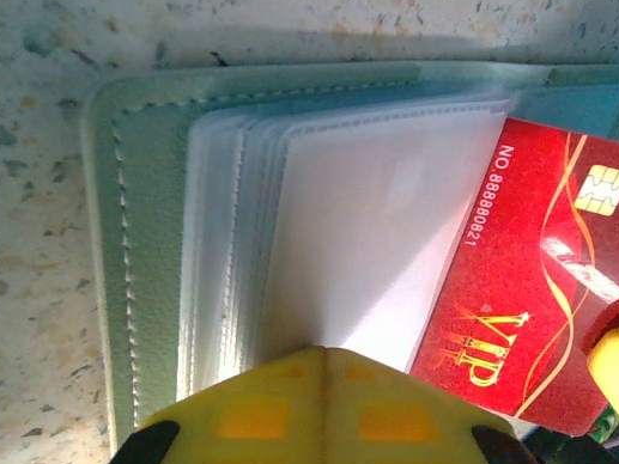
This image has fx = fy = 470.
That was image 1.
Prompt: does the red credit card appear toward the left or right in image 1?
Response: Right.

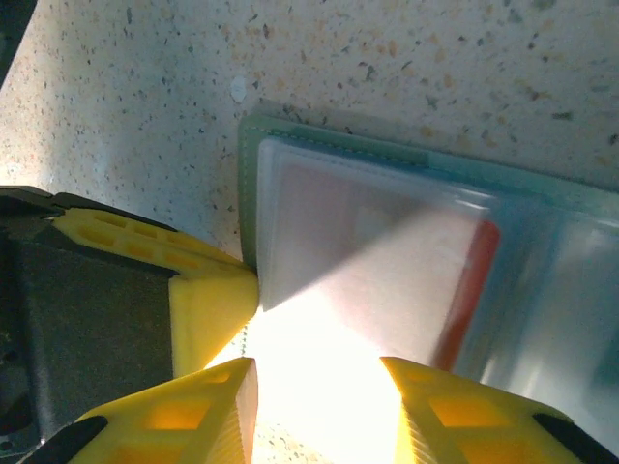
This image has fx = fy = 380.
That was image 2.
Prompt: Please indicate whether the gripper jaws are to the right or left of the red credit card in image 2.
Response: Left.

